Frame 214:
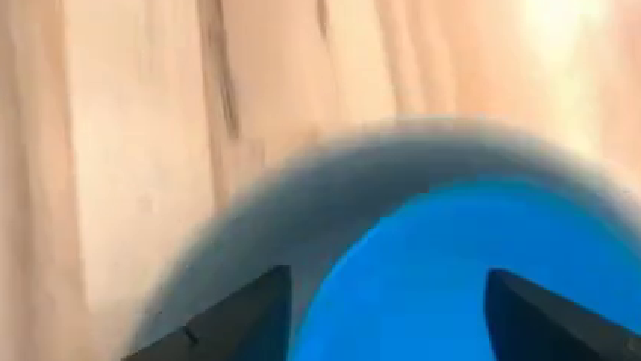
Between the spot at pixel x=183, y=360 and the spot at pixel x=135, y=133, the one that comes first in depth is the spot at pixel x=183, y=360.
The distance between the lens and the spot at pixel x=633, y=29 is 221 millimetres.
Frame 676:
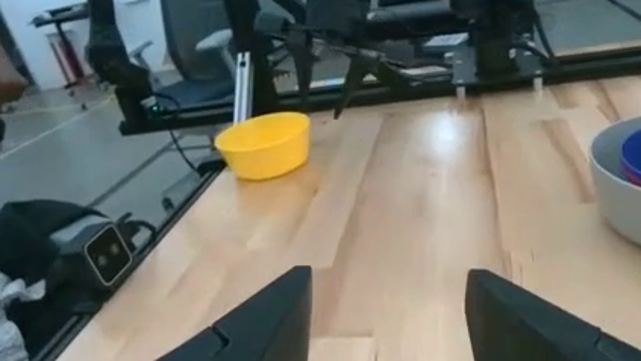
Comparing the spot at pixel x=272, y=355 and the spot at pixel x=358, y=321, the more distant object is the spot at pixel x=358, y=321.
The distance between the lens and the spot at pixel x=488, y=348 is 88 millimetres.
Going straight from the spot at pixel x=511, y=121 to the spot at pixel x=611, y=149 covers 233 millimetres.
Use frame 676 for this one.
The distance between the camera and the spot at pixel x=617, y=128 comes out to 385 millimetres.
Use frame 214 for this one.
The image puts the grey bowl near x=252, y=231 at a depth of 171 millimetres.
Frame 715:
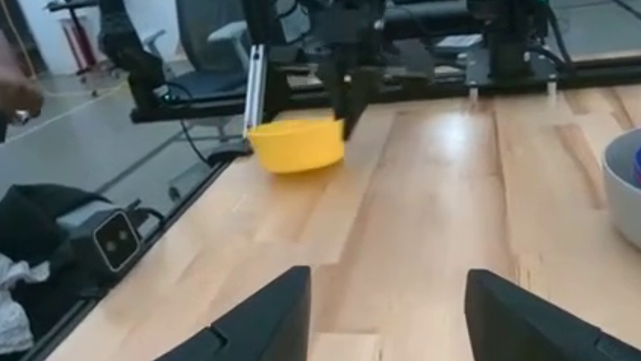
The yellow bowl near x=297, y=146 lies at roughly 567 millimetres from the camera.
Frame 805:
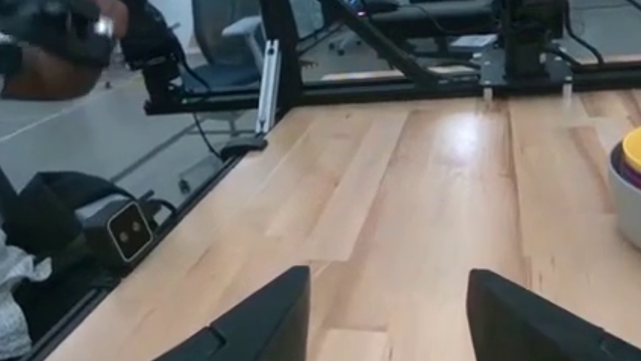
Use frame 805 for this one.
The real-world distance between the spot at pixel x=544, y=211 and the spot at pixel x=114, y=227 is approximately 382 millimetres.
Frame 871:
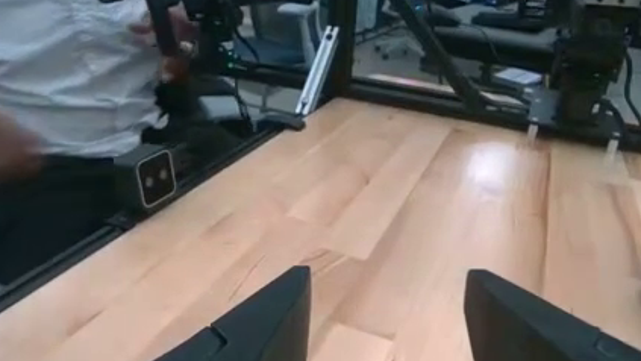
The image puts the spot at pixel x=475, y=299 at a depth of 97 millimetres.
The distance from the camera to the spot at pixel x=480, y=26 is 1160 millimetres.
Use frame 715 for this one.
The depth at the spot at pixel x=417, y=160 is 564 millimetres.
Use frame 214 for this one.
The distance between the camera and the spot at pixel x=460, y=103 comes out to 197 millimetres.
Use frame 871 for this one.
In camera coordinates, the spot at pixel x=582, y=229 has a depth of 459 millimetres.
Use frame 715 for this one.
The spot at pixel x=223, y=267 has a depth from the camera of 438 millimetres.
